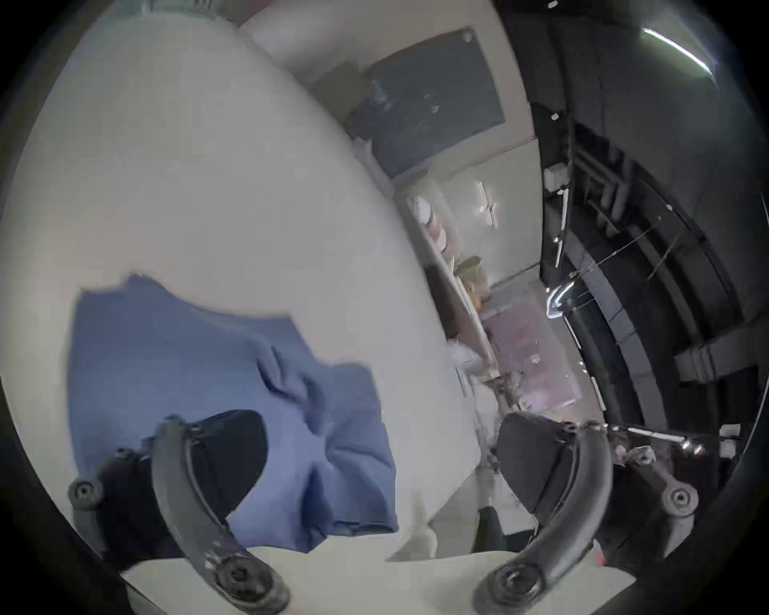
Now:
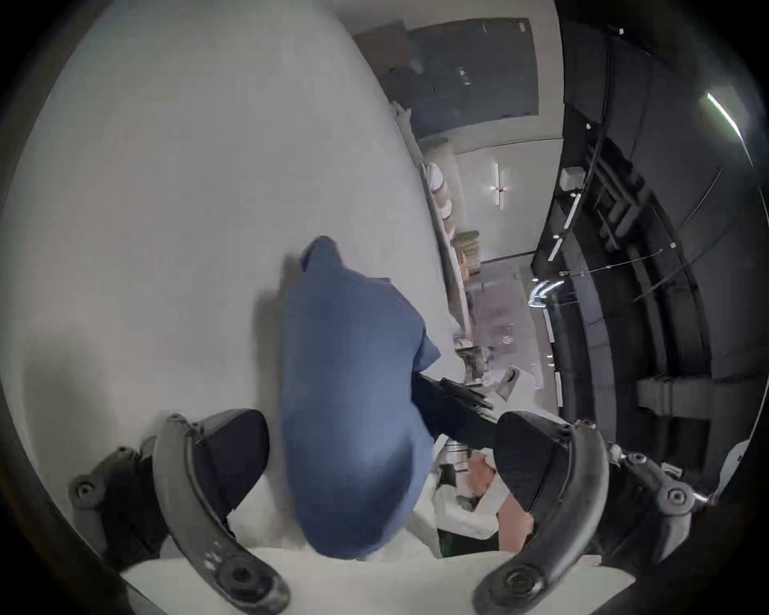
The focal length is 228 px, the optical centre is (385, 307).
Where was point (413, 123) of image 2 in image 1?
[391, 163]
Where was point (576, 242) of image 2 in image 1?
[576, 240]
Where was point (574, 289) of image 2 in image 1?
[587, 288]
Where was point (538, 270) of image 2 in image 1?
[548, 279]
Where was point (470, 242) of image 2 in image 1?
[474, 269]
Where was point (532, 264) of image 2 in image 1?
[540, 275]
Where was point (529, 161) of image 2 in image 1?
[510, 172]
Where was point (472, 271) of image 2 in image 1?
[483, 298]
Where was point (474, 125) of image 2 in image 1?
[448, 151]
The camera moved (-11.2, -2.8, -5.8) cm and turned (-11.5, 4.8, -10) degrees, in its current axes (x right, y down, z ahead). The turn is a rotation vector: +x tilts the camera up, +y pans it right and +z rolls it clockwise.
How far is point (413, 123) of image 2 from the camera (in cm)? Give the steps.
In image 1: (391, 163)
Lens distortion: too large to triangulate
Estimated depth ~ 224.5 cm
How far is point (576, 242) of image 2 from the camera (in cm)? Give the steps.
In image 1: (576, 240)
Lens distortion: too large to triangulate
Estimated depth ~ 309.4 cm
